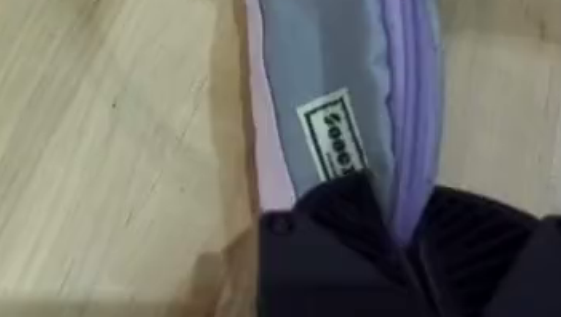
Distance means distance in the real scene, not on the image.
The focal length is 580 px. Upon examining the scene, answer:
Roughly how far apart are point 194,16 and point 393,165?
0.479 ft

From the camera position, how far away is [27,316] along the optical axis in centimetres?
21.9

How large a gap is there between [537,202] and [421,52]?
0.499 feet

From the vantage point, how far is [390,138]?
0.18 m

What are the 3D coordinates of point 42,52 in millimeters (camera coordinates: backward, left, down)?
(-256, 107, -48)

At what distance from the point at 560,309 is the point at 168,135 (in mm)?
176

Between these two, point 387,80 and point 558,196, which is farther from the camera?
point 558,196

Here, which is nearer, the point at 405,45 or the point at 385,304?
the point at 385,304

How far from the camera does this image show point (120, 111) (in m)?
0.26

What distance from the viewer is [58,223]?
23.4cm

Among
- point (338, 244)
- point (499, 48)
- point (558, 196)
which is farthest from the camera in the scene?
point (499, 48)

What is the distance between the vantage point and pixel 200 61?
0.900ft

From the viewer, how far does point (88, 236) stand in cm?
23.5

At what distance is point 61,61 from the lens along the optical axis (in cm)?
25.7

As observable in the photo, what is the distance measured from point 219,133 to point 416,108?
0.11m

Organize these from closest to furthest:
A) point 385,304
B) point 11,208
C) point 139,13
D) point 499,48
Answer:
1. point 385,304
2. point 11,208
3. point 139,13
4. point 499,48

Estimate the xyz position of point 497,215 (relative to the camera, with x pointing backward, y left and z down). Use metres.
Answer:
(-0.165, -0.060, 0.016)

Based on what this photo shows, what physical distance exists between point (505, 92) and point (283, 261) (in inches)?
8.52

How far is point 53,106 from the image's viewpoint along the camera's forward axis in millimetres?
249

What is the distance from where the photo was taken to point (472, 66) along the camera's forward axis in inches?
12.35

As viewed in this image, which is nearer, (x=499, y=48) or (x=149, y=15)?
(x=149, y=15)

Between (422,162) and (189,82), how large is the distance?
13.1cm

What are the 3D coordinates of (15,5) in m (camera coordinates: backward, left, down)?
(-0.260, 0.122, -0.070)
